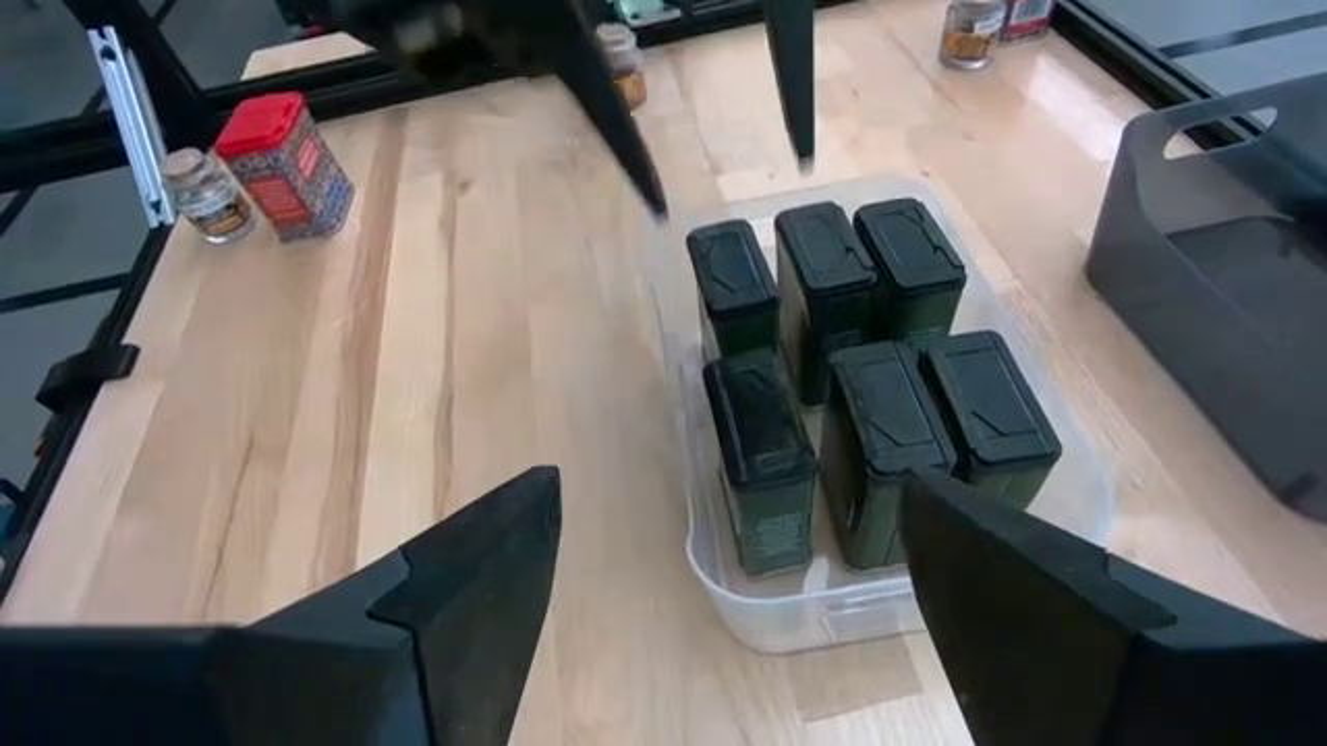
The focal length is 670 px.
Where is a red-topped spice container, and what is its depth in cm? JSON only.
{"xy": [274, 152], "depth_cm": 43.2}
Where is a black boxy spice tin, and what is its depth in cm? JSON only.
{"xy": [757, 417], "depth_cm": 24.0}
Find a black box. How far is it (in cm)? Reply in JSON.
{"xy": [826, 268], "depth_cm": 28.2}
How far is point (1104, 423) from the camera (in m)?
0.316
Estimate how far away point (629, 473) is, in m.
0.334
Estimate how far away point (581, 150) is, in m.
0.517
